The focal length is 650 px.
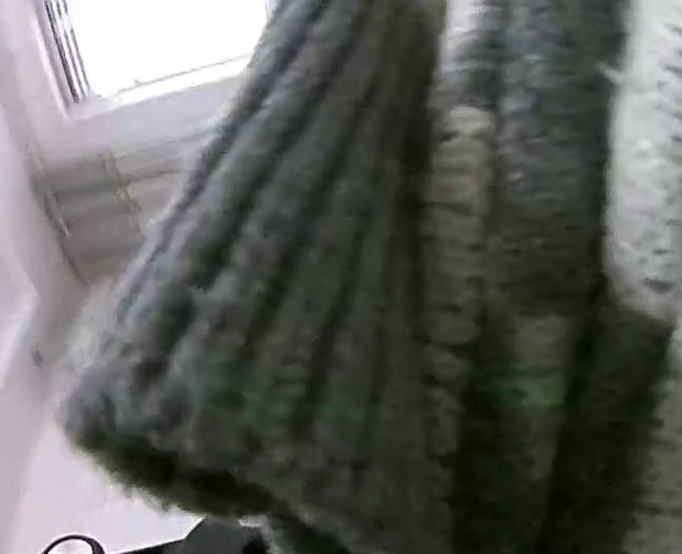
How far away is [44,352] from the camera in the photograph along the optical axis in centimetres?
337.5

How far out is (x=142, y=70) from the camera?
11.625 ft

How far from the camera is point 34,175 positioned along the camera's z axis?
3612 millimetres

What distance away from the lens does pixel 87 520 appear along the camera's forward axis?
2547 mm

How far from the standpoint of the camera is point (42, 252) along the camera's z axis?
3.607 meters

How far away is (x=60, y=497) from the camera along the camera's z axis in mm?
2659

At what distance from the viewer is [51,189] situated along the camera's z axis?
3.650 m
